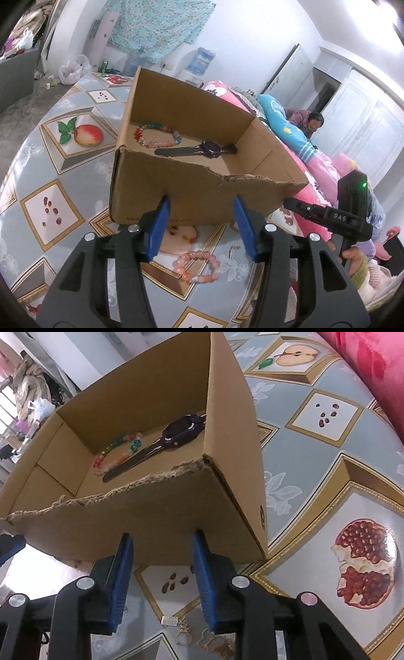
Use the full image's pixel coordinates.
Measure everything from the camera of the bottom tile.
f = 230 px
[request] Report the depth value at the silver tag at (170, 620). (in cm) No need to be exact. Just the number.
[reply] 16
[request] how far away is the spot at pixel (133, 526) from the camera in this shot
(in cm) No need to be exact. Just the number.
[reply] 12
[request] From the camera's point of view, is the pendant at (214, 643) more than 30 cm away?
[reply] No.
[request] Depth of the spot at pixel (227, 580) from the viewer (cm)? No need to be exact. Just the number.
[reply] 8
